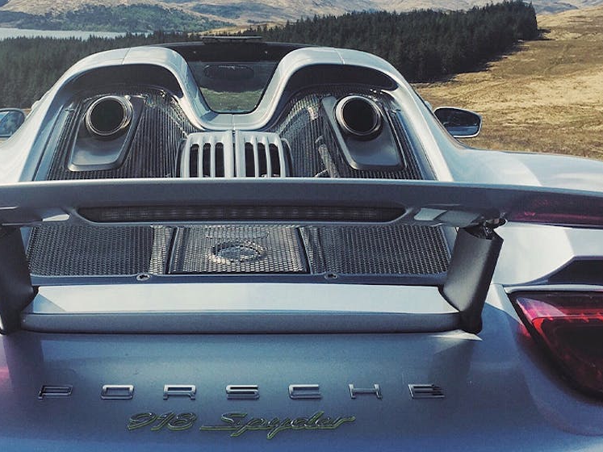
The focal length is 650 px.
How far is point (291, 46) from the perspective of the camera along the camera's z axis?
11.9 ft

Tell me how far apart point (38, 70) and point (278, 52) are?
28915mm

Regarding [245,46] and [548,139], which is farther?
[548,139]

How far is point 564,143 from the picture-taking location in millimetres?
19749

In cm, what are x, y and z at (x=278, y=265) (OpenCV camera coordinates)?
(-5, 8, 123)

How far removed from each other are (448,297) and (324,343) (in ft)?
0.79

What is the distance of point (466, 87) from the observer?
31.6 meters

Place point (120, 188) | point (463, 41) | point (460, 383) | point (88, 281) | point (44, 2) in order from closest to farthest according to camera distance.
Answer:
point (120, 188)
point (460, 383)
point (88, 281)
point (463, 41)
point (44, 2)

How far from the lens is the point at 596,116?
25.4 m

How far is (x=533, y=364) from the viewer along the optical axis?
992 millimetres

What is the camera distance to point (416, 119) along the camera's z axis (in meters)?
2.05

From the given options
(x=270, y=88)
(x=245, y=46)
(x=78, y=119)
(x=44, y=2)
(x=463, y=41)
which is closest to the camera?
(x=78, y=119)

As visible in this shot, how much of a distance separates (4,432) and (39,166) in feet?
3.32

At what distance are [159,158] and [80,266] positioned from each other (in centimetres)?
81

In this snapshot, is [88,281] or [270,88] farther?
[270,88]

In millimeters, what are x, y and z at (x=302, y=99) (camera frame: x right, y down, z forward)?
(0, -460, 2363)

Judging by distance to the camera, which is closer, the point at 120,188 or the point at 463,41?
the point at 120,188

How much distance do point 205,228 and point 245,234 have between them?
10 cm

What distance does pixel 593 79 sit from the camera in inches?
1285

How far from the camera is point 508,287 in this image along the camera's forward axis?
113cm

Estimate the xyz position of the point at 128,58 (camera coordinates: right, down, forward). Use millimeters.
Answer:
(-633, -613, 2313)

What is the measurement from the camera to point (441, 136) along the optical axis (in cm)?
194

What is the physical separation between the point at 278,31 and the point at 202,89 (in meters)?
18.4
